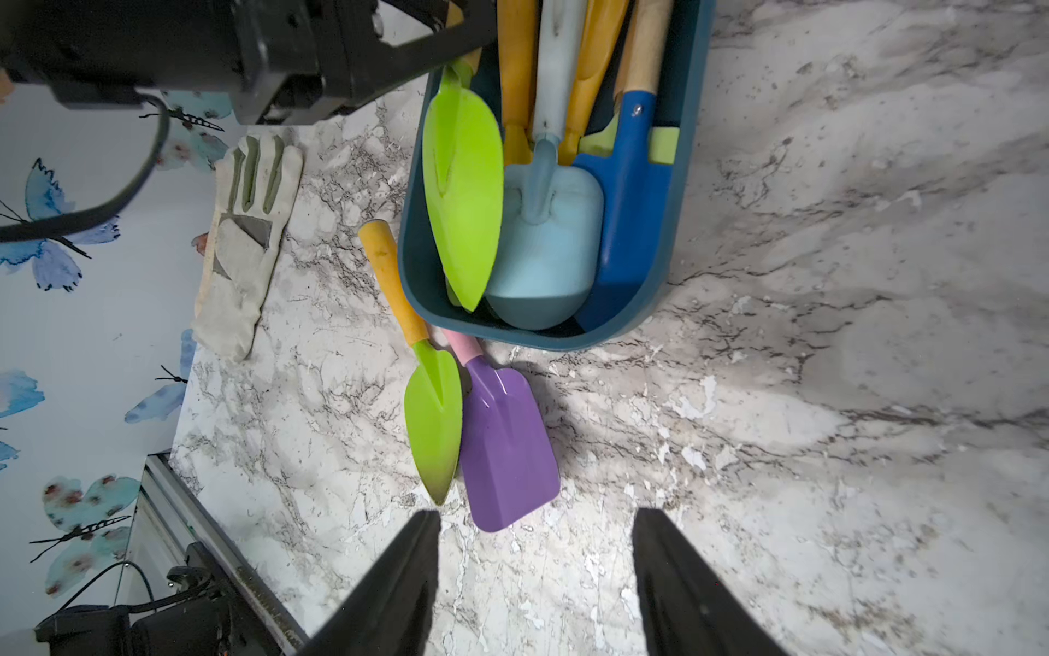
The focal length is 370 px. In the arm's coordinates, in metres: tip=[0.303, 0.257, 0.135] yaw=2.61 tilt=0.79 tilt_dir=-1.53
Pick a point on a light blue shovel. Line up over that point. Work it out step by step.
Light blue shovel: at (545, 244)
Going straight down, the gripper lands at: (640, 461)
Error right in the image ≈ -0.035 m
Error up in the image ≈ 0.111 m
Image right, in the arm's axes = (cos(yaw), sin(yaw)) = (cos(2.61), sin(2.61)) = (-0.862, 0.507)
Image up, in the arm's axes = (-sin(yaw), cos(yaw)) = (-0.507, -0.862)
Move = error right · image right + error up · image up = -0.035 · (-0.862, 0.507) + 0.111 · (-0.507, -0.862) = (-0.026, -0.113) m
New position = tip + move = (0.303, 0.257) + (-0.026, -0.113) = (0.277, 0.144) m
Distance to move = √((-0.026)² + (-0.113)²) = 0.116 m
Lined up before the move (within 0.02 m)? 0.116 ≥ 0.02, so no
